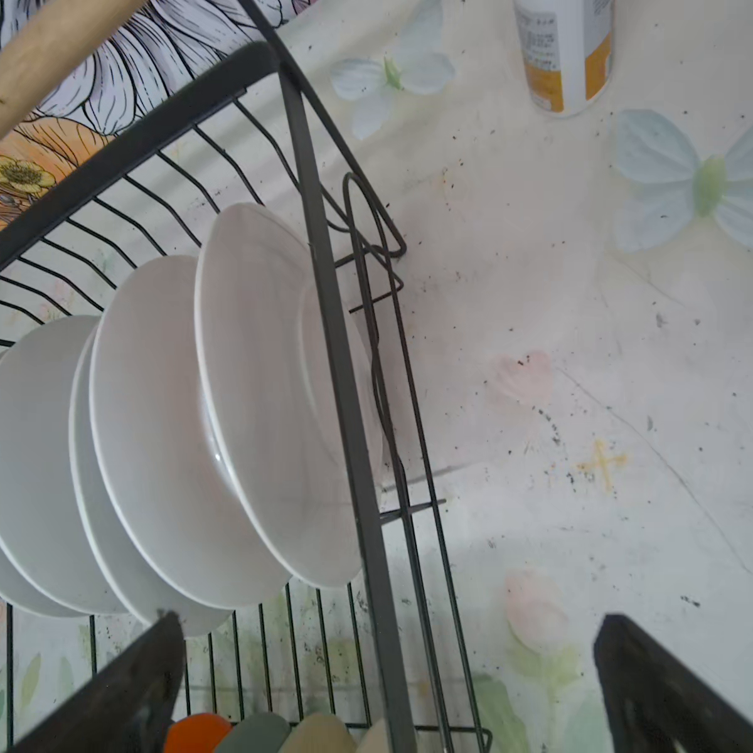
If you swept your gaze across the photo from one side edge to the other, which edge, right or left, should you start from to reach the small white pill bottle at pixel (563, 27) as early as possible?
Right.
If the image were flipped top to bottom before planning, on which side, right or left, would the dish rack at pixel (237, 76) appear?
Left.
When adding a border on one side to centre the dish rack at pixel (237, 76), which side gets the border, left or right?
Left.
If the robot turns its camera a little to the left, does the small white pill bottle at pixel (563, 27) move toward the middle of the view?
No.
